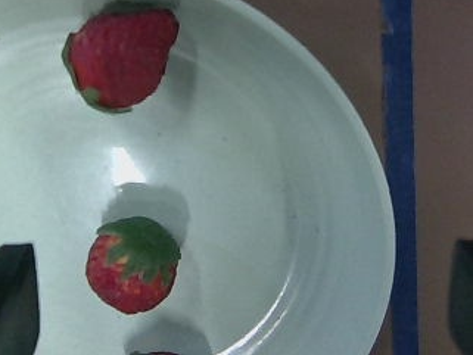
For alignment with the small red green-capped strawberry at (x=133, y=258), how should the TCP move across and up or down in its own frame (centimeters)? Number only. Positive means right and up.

[-3.2, -2.8]

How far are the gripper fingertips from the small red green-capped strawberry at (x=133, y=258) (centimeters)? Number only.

7.3

